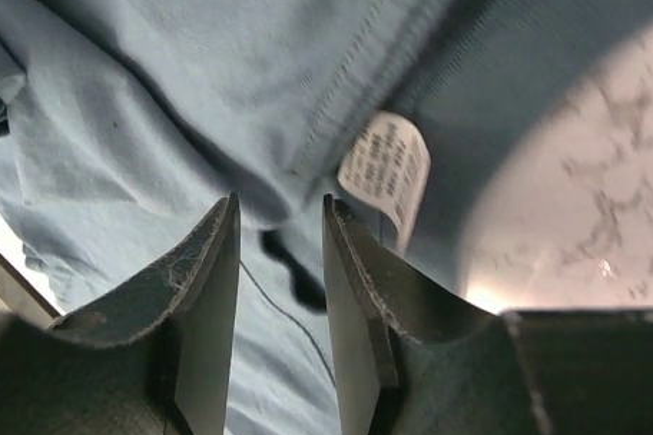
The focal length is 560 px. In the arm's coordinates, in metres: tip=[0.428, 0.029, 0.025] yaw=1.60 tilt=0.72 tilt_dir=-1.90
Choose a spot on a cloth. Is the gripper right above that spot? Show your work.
Cloth: at (148, 3)
Spot straight below the gripper: (297, 197)
Error right in the image ≈ -0.051 m
Error up in the image ≈ 0.044 m
Image right, in the arm's axes = (cos(yaw), sin(yaw)) = (cos(1.60), sin(1.60)) = (-0.029, 1.000)
Image up, in the arm's axes = (-sin(yaw), cos(yaw)) = (-1.000, -0.029)
Move = error right × image right + error up × image up = -0.051 × (-0.029, 1.000) + 0.044 × (-1.000, -0.029) = (-0.043, -0.052) m
Goal = tip + move = (0.428, 0.029) + (-0.043, -0.052) = (0.385, -0.023) m
Length of the move = √((-0.043)² + (-0.052)²) = 0.067 m
Lined up (within 0.02 m)? 0.067 ≥ 0.02, so no
